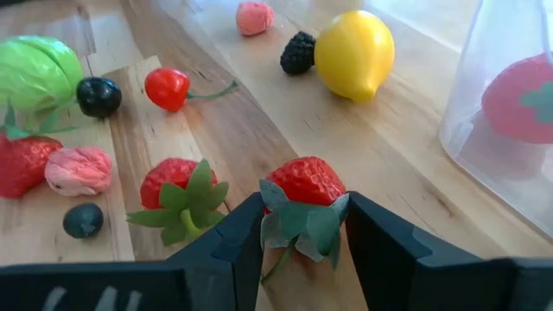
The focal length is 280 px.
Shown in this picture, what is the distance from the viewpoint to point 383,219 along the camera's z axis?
8.0cm

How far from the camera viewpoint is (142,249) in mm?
122

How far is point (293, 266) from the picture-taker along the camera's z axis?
11.1 centimetres

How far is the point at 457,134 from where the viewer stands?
145 millimetres

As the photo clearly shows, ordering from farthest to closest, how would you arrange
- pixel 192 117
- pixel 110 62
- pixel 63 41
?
pixel 63 41
pixel 110 62
pixel 192 117

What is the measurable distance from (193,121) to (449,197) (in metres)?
0.141

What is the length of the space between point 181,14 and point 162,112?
139 millimetres

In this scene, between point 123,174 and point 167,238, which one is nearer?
point 167,238

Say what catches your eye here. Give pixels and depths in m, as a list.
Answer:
- cherry (167, 86): 0.164 m
- red strawberry (301, 183): 0.097 m
- lemon (354, 53): 0.140 m

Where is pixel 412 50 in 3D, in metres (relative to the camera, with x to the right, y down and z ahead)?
(0.090, -0.072, 0.192)

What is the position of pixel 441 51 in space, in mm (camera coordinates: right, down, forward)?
(108, -70, 189)

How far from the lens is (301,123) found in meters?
0.159

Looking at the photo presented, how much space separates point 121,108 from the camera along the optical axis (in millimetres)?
183

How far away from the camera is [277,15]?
24.2cm

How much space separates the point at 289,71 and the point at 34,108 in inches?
6.45

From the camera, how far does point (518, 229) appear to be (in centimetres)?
11.2

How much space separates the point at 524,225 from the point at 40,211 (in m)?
0.220

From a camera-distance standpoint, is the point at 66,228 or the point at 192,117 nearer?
the point at 66,228
